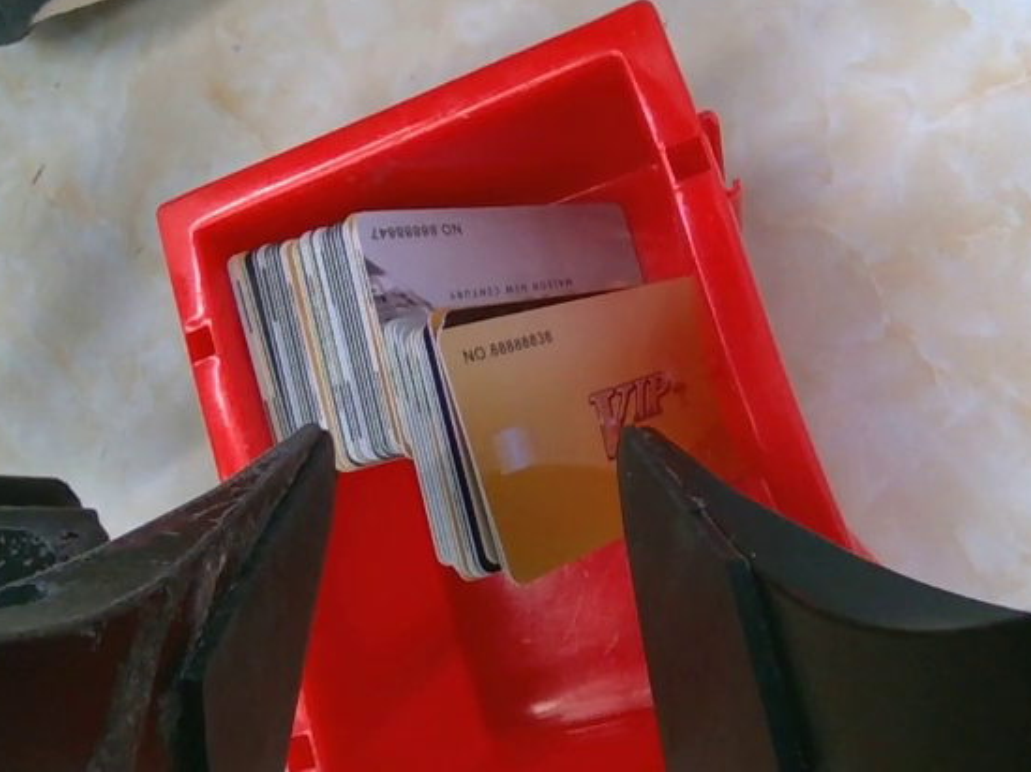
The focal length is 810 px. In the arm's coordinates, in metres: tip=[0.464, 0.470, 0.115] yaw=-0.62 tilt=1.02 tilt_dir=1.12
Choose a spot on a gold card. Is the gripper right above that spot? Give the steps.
Gold card: at (585, 368)
Spot straight below the gripper: (502, 439)
Error right in the image ~ 0.014 m
Error up in the image ~ 0.016 m
Image right, in the arm's axes = (cos(yaw), sin(yaw)) = (cos(-0.62), sin(-0.62)) = (0.814, -0.581)
Image up, in the arm's axes = (-sin(yaw), cos(yaw)) = (0.581, 0.814)
Move = error right * image right + error up * image up = 0.014 * (0.814, -0.581) + 0.016 * (0.581, 0.814) = (0.021, 0.005) m
Target = tip + move = (0.464, 0.470) + (0.021, 0.005) = (0.485, 0.475) m
Distance to move = sqrt(0.021**2 + 0.005**2) = 0.022 m
Lined up (within 0.02 m)? 0.022 >= 0.02, so no
